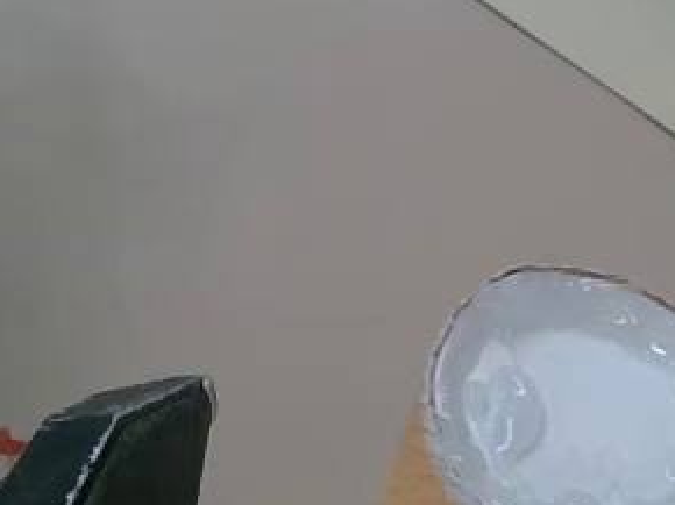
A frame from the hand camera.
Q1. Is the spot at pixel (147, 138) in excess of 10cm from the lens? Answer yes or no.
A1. Yes

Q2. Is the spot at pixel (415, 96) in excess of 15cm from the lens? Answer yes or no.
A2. Yes

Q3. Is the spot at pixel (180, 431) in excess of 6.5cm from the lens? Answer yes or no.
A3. Yes

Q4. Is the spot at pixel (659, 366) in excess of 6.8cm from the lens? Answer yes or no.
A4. Yes

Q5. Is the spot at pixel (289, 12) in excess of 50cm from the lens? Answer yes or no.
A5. No

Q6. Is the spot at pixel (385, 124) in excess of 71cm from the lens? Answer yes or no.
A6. No

